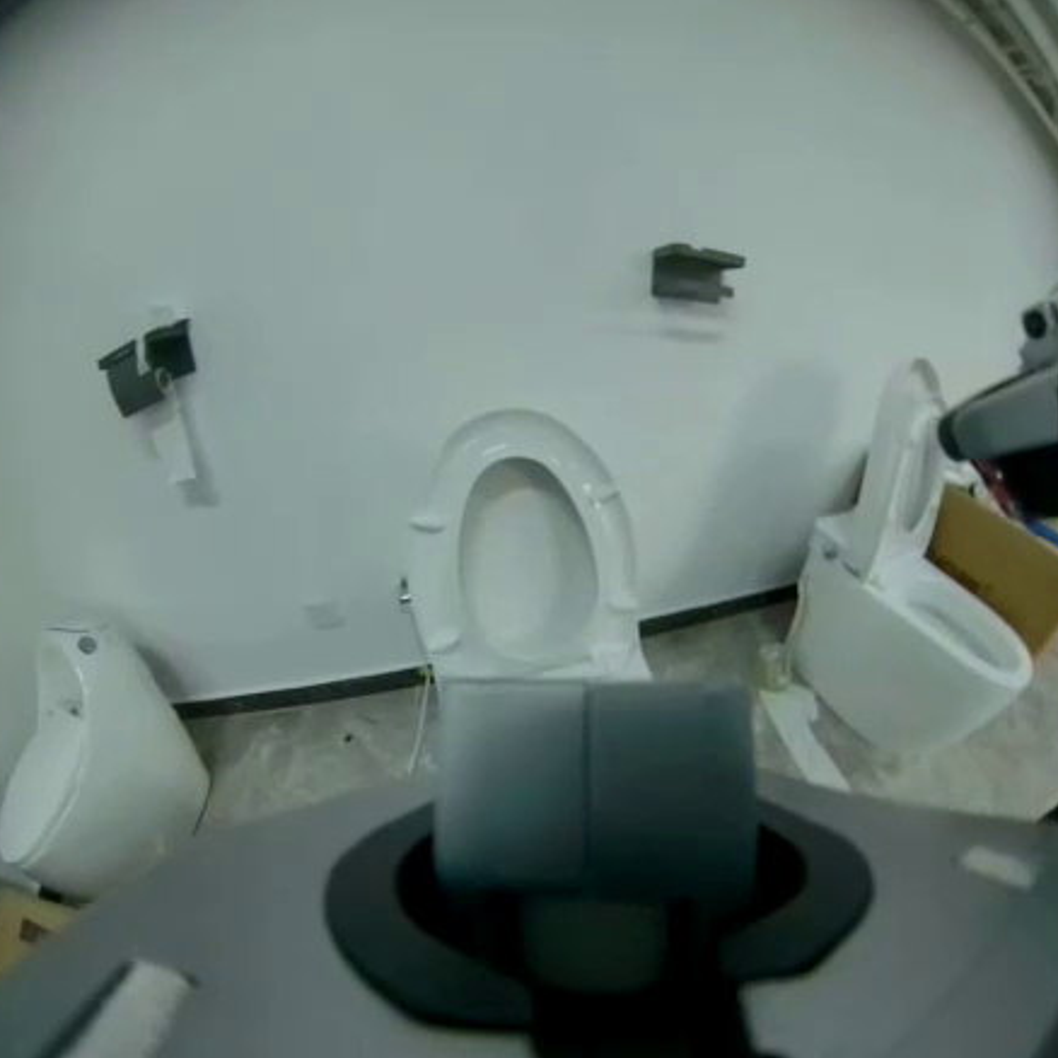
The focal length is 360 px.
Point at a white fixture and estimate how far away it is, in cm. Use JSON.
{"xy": [520, 532], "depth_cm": 54.4}
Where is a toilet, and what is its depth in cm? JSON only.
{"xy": [907, 655], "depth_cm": 69.4}
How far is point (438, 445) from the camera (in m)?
0.70
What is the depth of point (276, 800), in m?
0.73
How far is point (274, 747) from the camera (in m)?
0.85
